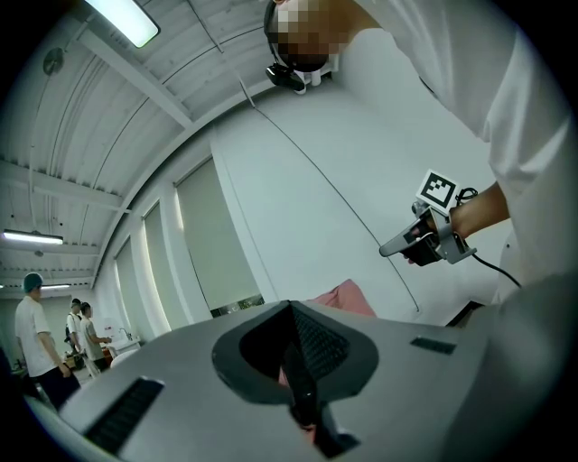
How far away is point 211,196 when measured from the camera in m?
1.35

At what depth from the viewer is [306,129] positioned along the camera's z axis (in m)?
1.02

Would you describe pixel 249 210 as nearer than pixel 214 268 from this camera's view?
Yes

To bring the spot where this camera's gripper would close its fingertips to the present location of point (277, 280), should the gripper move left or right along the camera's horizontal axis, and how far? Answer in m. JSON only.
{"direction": "left", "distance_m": 0.076}

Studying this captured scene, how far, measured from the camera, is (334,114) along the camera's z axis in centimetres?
98.8

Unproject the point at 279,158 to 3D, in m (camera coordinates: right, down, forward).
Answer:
(-0.063, -0.586, 1.031)

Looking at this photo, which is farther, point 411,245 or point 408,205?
point 408,205

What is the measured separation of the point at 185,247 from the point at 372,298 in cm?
183.1

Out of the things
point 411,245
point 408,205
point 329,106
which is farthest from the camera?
point 329,106

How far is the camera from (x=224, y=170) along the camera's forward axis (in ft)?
3.59

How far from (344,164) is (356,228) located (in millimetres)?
495

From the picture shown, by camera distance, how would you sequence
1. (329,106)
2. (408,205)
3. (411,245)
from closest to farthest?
(411,245) < (408,205) < (329,106)

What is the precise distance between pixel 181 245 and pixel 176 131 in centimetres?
130.6

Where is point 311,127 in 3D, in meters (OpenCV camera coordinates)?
(0.208, -0.896, 1.013)

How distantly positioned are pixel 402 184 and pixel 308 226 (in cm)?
80.4

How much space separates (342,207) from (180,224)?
5.647 ft

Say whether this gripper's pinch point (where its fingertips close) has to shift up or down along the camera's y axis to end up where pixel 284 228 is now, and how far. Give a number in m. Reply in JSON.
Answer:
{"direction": "up", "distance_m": 0.063}

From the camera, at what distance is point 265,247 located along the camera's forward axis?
38.21 inches

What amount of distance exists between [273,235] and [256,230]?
0.435 feet

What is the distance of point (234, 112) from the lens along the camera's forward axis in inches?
47.28

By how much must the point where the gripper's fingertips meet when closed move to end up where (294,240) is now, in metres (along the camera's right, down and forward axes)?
(0.045, 0.019, 0.831)

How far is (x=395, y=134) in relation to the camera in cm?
86.2

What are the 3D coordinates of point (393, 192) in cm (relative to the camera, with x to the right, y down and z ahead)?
(78.1, -27.7, 83.6)

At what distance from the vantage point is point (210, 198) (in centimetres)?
134.9

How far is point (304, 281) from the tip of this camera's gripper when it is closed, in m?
0.85

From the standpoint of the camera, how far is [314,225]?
3.043 ft
